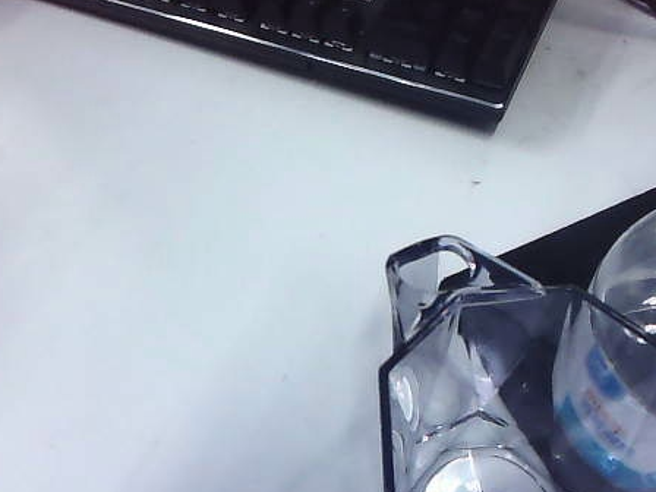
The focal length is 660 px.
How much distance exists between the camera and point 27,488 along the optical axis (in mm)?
256

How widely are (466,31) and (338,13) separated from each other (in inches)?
2.63

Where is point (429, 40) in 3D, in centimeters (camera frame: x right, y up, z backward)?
(5.0, 10.1, -32.8)

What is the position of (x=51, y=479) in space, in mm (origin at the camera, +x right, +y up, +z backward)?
(-102, -87, -257)

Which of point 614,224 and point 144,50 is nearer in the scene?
point 614,224

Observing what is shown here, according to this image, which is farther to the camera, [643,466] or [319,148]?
[319,148]

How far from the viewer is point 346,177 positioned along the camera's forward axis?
0.336m

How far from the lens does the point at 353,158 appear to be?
0.343 metres

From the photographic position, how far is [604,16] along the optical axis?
1.312 feet

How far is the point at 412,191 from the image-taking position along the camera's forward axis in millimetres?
328

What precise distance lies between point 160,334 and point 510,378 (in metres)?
0.148

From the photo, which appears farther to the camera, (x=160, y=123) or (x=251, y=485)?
(x=160, y=123)

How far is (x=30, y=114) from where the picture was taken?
373mm

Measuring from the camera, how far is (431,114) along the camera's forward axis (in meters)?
0.359

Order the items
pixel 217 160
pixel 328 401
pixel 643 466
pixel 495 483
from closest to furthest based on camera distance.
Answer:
pixel 643 466
pixel 495 483
pixel 328 401
pixel 217 160

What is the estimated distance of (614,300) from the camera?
0.201 metres

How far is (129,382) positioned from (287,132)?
0.496 feet

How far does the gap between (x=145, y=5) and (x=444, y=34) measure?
17.1 centimetres

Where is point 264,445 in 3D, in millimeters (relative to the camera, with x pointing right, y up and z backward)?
(-24, -77, -259)

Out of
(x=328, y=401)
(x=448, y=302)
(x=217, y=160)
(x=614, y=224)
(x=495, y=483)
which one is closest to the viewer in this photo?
(x=448, y=302)

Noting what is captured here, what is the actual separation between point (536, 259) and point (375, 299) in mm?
77

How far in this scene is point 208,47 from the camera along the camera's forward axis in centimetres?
39.9

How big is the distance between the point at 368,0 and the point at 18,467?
269 mm
